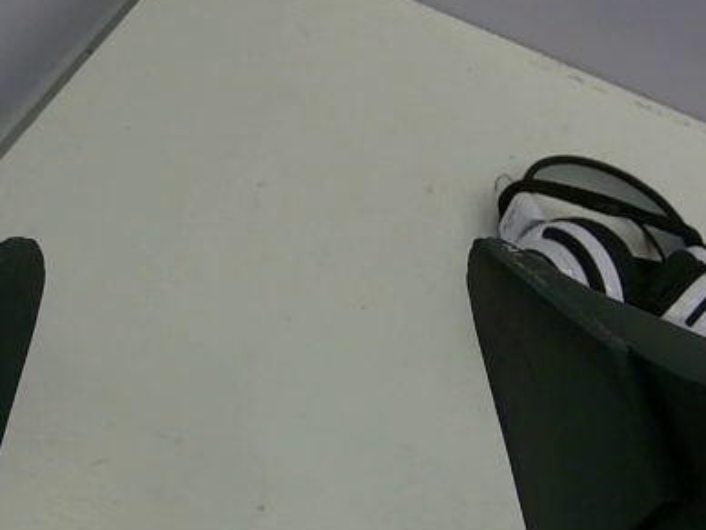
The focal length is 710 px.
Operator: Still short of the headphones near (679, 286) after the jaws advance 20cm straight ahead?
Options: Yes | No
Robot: No
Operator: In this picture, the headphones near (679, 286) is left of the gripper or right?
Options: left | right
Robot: right
